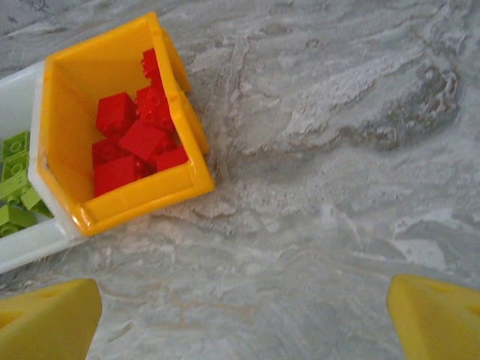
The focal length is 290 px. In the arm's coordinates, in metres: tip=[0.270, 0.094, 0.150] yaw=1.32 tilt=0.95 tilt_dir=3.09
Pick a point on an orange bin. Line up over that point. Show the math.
Orange bin: at (67, 97)
Going straight down, the gripper lands at: (295, 314)
Gap right in the image ≈ -0.196 m
Gap up in the image ≈ 0.198 m
Image right, in the arm's axes = (cos(yaw), sin(yaw)) = (cos(1.32), sin(1.32)) = (0.248, 0.969)
Image up, in the arm's axes = (-sin(yaw), cos(yaw)) = (-0.969, 0.248)
Move = gap right × image right + gap up × image up = -0.196 × (0.248, 0.969) + 0.198 × (-0.969, 0.248) = (-0.240, -0.141) m
Target = tip + move = (0.270, 0.094) + (-0.240, -0.141) = (0.030, -0.047) m
Distance to move = √((-0.240)² + (-0.141)²) = 0.278 m
Already lined up (within 0.02 m)? 0.278 ≥ 0.02, so no
